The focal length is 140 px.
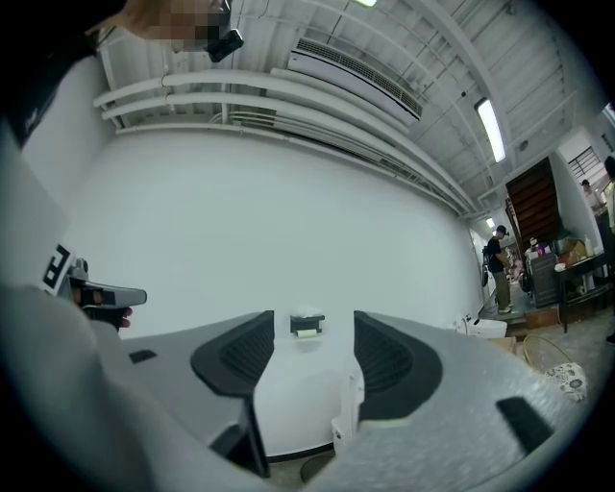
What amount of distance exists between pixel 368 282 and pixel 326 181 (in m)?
0.919

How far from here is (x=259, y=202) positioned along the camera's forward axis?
94.1cm

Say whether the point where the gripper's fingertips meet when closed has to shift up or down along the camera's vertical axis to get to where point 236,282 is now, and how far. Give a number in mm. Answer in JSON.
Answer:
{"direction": "down", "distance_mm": 159}

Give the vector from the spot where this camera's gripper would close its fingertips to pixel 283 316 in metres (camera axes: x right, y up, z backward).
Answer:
(-0.128, -0.355, -0.636)

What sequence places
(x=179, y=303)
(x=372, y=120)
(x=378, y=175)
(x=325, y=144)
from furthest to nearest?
(x=378, y=175) → (x=325, y=144) → (x=372, y=120) → (x=179, y=303)

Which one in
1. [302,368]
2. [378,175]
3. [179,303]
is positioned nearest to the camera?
[179,303]

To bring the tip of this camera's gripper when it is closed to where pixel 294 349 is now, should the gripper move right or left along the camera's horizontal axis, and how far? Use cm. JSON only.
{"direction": "left", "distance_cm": 7.1}

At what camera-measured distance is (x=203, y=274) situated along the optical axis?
2.200 ft

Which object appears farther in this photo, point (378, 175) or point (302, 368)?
point (378, 175)

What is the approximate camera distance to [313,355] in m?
0.717

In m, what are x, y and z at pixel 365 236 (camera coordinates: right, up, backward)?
(0.474, 0.049, -1.155)

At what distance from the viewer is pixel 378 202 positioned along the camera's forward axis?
1.393m

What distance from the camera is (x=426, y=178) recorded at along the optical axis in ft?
5.463

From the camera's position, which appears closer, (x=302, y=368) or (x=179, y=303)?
(x=179, y=303)

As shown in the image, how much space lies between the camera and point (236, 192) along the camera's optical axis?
0.910 meters

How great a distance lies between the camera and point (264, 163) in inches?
42.35

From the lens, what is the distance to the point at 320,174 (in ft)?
4.063

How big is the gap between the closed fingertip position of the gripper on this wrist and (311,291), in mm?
780

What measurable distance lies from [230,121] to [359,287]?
179.9 centimetres

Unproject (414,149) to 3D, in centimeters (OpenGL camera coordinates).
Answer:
(115.2, 101.4, -120.3)

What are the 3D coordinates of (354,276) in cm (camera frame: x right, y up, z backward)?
(32.3, -23.8, -98.7)

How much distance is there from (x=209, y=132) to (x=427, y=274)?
266.0 cm

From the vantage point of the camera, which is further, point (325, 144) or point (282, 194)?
point (325, 144)

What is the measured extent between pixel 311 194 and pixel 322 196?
3.65 inches

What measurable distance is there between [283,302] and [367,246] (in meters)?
0.773

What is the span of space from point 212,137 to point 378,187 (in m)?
1.756

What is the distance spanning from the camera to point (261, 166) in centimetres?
105.5
